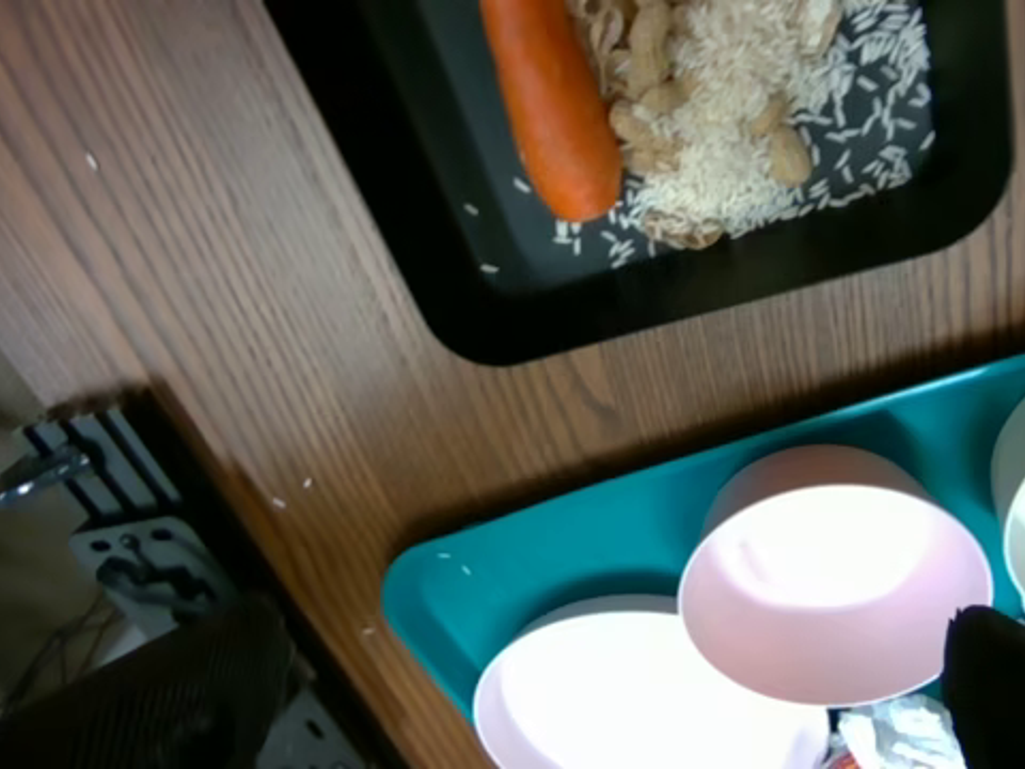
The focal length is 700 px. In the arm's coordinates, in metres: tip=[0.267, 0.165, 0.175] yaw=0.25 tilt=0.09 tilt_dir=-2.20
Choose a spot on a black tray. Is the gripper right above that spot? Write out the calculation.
Black tray: pixel (389, 54)
Going straight down, the gripper lands at: (651, 236)
Offset right in the picture ≈ -0.087 m
Offset up in the picture ≈ 0.059 m
Picture right, in the arm's axes = (cos(yaw), sin(yaw)) = (cos(0.25), sin(0.25)) = (0.969, 0.247)
Picture up, in the arm's axes = (-sin(yaw), cos(yaw)) = (-0.247, 0.969)
Move = offset right * picture right + offset up * picture up = -0.087 * (0.969, 0.247) + 0.059 * (-0.247, 0.969) = (-0.099, 0.036) m
Goal = tip + move = (0.267, 0.165) + (-0.099, 0.036) = (0.168, 0.201) m
Length of the move = sqrt((-0.099)^2 + 0.036^2) = 0.105 m
Lined up (within 0.02 m)? 0.105 >= 0.02, so no
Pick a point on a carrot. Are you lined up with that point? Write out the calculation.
Carrot: pixel (552, 92)
Going straight down, the gripper lands at: (651, 236)
Offset right in the picture ≈ -0.030 m
Offset up in the picture ≈ 0.051 m
Picture right, in the arm's axes = (cos(yaw), sin(yaw)) = (cos(0.25), sin(0.25)) = (0.969, 0.247)
Picture up, in the arm's axes = (-sin(yaw), cos(yaw)) = (-0.247, 0.969)
Move = offset right * picture right + offset up * picture up = -0.030 * (0.969, 0.247) + 0.051 * (-0.247, 0.969) = (-0.042, 0.042) m
Goal = tip + move = (0.267, 0.165) + (-0.042, 0.042) = (0.225, 0.207) m
Length of the move = sqrt((-0.042)^2 + 0.042^2) = 0.059 m
Lined up (within 0.02 m)? 0.059 >= 0.02, so no
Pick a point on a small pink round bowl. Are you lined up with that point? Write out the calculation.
Small pink round bowl: pixel (836, 569)
Going straight down, the gripper lands at: (651, 236)
Offset right in the picture ≈ 0.090 m
Offset up in the picture ≈ -0.151 m
Picture right, in the arm's axes = (cos(yaw), sin(yaw)) = (cos(0.25), sin(0.25)) = (0.969, 0.247)
Picture up, in the arm's axes = (-sin(yaw), cos(yaw)) = (-0.247, 0.969)
Move = offset right * picture right + offset up * picture up = 0.090 * (0.969, 0.247) + (-0.151) * (-0.247, 0.969) = (0.125, -0.124) m
Goal = tip + move = (0.267, 0.165) + (0.125, -0.124) = (0.392, 0.041) m
Length of the move = sqrt(0.125^2 + (-0.124)^2) = 0.176 m
Lined up (within 0.02 m)? 0.176 >= 0.02, so no
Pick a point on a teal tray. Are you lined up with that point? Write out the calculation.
Teal tray: pixel (603, 541)
Going straight down, the gripper lands at: (651, 236)
Offset right in the picture ≈ -0.017 m
Offset up in the picture ≈ -0.147 m
Picture right, in the arm's axes = (cos(yaw), sin(yaw)) = (cos(0.25), sin(0.25)) = (0.969, 0.247)
Picture up, in the arm's axes = (-sin(yaw), cos(yaw)) = (-0.247, 0.969)
Move = offset right * picture right + offset up * picture up = -0.017 * (0.969, 0.247) + (-0.147) * (-0.247, 0.969) = (0.020, -0.147) m
Goal = tip + move = (0.267, 0.165) + (0.020, -0.147) = (0.287, 0.018) m
Length of the move = sqrt(0.020^2 + (-0.147)^2) = 0.148 m
Lined up (within 0.02 m)? 0.148 >= 0.02, so no
